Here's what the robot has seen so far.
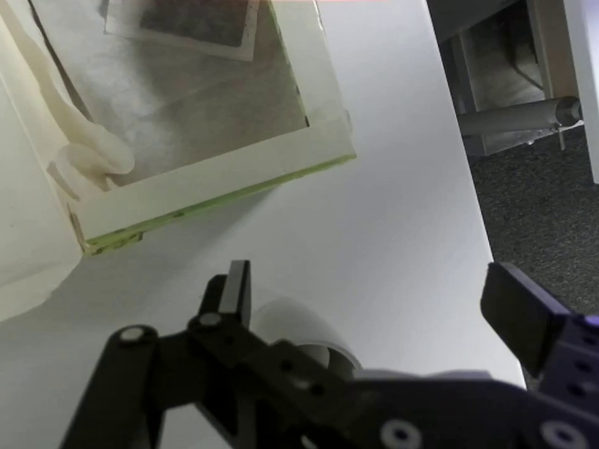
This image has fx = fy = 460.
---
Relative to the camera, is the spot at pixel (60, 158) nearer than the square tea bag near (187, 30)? Yes
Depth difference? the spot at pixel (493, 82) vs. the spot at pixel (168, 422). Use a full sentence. Depth-wise, the spot at pixel (493, 82) exceeds the spot at pixel (168, 422) by 64.9 cm.
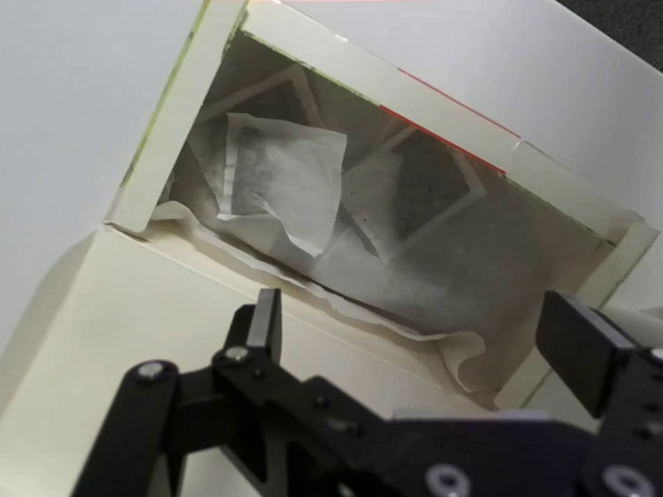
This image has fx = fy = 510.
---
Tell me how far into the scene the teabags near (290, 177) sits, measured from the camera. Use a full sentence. The depth of the teabags near (290, 177) is 28.7 cm.
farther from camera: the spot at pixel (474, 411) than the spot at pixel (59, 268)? Yes
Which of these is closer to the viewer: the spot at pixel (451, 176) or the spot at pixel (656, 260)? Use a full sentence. In this photo, of the spot at pixel (451, 176) and the spot at pixel (656, 260), the one closer to the camera is the spot at pixel (451, 176).
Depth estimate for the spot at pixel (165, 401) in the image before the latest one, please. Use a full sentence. The range from the camera to the spot at pixel (165, 401) in the image before the latest one is 11.1 cm.
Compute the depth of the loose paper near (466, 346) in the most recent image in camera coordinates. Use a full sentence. The depth at the loose paper near (466, 346) in the most recent image is 30.4 cm.
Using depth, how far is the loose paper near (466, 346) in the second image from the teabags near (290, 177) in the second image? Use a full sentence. As the crow flies, the loose paper near (466, 346) in the second image to the teabags near (290, 177) in the second image is 14.5 cm.
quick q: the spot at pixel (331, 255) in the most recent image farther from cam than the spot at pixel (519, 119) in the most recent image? No
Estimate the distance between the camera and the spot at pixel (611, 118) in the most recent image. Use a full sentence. Relative to the camera, the spot at pixel (611, 118) in the most recent image sits at a depth of 36.7 cm.
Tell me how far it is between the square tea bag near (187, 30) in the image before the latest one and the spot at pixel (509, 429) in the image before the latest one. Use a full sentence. The distance from the square tea bag near (187, 30) in the image before the latest one to the spot at pixel (509, 429) in the image before the latest one is 23.8 cm.
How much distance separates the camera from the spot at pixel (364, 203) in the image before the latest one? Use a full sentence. The distance from the camera to the spot at pixel (364, 203) in the image before the latest one comes out to 33.9 cm.
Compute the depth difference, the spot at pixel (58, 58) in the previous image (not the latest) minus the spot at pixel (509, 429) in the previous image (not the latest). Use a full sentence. Subtracting the depth of the spot at pixel (509, 429) in the previous image (not the latest) from that of the spot at pixel (58, 58) in the previous image (not the latest) gives 15.2 cm.
